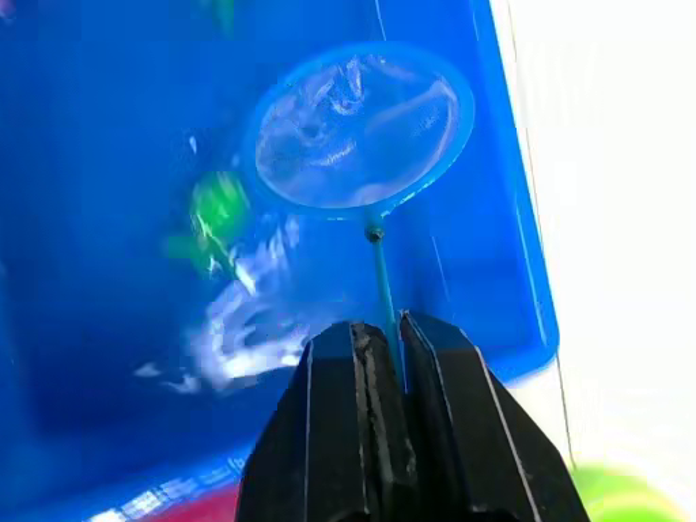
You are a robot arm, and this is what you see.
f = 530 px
how far apart the spot at (442, 288) and the spot at (332, 407)
a. 0.18 m
b. 0.08 m
-> a
The spot at (306, 82): less than 0.3 m from camera?
a. No
b. Yes
-> b
Distance of the green fish seen at (220, 208) from the lens?
a. 0.21 m
b. 0.10 m
c. 0.45 m
-> a
If I'm looking through this camera, how far away is the spot at (249, 479)?
a. 0.13 m
b. 0.06 m
-> b
How far away from the viewer does the spot at (442, 288) sit?
a. 0.12 m
b. 0.17 m
c. 0.08 m
d. 0.24 m
-> d
Tell me which of the spot at (239, 275) and the spot at (351, 385) is more distant from the lens.
a. the spot at (351, 385)
b. the spot at (239, 275)
-> b
